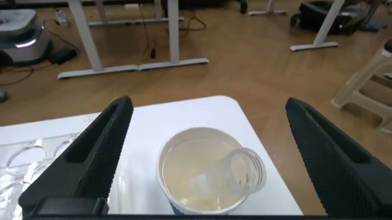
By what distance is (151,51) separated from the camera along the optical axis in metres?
1.769

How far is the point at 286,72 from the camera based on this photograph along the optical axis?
66.78 inches

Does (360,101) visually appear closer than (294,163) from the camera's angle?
No

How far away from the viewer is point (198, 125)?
30.7 centimetres

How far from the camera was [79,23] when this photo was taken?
126.4 centimetres

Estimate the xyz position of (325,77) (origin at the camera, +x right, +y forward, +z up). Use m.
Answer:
(1.111, 1.661, 0.290)

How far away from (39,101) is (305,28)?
2.754 meters

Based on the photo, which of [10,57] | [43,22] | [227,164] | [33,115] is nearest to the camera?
[227,164]

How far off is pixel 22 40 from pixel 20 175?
6.186ft

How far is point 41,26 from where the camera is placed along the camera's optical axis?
5.629 feet

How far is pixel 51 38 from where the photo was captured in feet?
6.338

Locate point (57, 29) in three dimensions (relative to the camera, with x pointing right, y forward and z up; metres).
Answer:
(-1.443, 2.077, 0.881)

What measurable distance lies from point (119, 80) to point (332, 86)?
1.685 meters

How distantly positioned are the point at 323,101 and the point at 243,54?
80.6 centimetres

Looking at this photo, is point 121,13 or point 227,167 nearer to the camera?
point 227,167

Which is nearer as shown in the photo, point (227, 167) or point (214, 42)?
point (227, 167)

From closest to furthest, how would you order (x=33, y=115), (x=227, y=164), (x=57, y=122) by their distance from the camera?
(x=227, y=164) → (x=57, y=122) → (x=33, y=115)

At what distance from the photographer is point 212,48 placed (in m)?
1.932

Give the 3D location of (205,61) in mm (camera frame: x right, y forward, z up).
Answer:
(96, 1727, 437)

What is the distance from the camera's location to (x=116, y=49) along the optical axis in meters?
1.843

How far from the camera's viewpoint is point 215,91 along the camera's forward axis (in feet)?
4.849

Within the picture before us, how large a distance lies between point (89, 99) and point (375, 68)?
1817 millimetres

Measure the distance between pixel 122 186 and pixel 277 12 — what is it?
308.7cm
